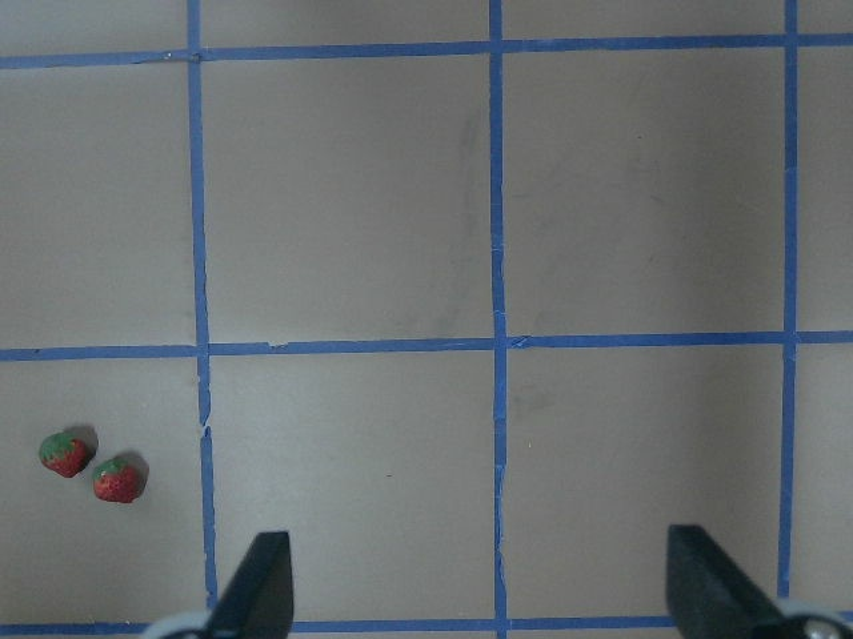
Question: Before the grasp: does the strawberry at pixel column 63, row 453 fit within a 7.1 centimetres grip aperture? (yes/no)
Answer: yes

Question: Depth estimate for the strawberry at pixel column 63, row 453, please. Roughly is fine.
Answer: 0.48 metres

